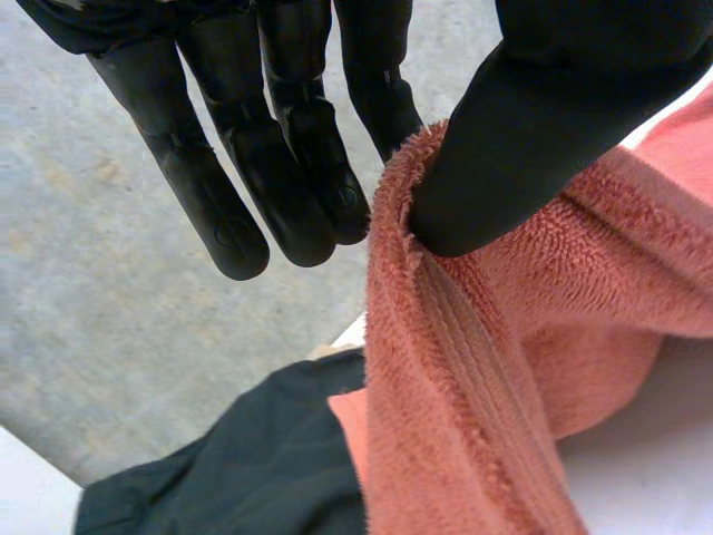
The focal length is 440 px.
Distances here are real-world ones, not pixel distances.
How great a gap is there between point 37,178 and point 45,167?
0.018m

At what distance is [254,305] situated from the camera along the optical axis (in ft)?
2.211

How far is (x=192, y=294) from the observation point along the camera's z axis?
64.2 cm

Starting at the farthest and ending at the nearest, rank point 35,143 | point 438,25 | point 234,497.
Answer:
point 438,25
point 35,143
point 234,497

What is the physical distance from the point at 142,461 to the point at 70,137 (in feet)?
1.525

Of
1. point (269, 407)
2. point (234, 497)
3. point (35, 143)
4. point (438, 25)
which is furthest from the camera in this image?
point (438, 25)

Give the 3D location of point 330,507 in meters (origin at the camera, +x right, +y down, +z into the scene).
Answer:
(-0.016, 0.138, 0.254)

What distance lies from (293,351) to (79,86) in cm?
47.8

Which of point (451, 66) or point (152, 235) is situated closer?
point (152, 235)

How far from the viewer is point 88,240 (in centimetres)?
59.4

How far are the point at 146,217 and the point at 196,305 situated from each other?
5.66 inches

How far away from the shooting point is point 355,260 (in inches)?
28.57

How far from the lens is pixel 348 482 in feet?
0.859

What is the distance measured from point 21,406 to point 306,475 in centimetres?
49.9

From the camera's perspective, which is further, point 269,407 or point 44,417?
point 44,417

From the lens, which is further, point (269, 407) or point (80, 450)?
point (80, 450)

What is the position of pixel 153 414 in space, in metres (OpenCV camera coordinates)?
(-0.297, 0.208, 0.632)

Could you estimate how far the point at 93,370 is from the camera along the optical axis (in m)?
0.603

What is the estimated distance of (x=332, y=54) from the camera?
0.697 meters

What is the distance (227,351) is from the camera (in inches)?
26.12

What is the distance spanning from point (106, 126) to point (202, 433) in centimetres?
46.0

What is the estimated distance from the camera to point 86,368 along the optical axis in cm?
60.0

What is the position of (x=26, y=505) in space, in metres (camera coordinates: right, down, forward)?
(-0.384, 0.272, 0.504)
